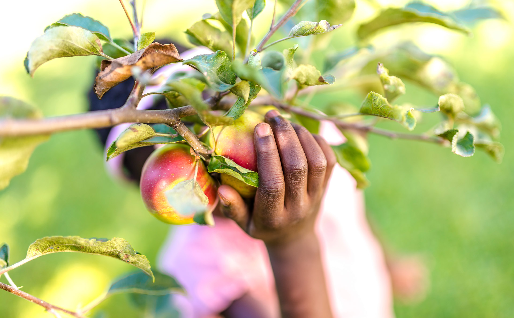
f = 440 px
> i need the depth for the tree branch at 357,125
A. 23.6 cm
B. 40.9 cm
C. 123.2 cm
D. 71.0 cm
B
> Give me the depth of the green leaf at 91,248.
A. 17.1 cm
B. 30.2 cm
B
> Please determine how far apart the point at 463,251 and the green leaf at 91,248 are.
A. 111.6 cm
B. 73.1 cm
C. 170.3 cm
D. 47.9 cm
B
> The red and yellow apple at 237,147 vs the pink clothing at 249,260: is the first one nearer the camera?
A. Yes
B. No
A
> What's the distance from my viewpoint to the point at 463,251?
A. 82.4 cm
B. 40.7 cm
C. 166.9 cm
A
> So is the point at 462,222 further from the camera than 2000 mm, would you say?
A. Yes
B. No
B
